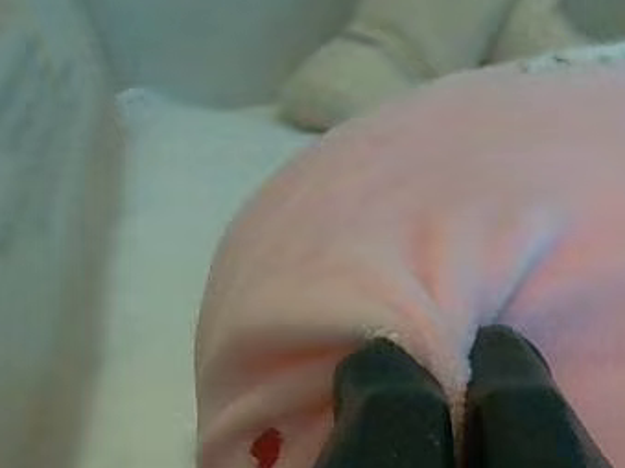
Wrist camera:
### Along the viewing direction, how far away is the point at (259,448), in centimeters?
12.2cm.

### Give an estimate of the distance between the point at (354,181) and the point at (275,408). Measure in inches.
They're about 2.2in apart.

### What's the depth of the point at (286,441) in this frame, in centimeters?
Approximately 11.6cm.

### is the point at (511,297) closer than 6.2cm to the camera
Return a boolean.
False

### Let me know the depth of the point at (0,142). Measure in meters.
Estimated at 0.422m.

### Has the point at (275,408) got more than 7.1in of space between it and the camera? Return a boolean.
False

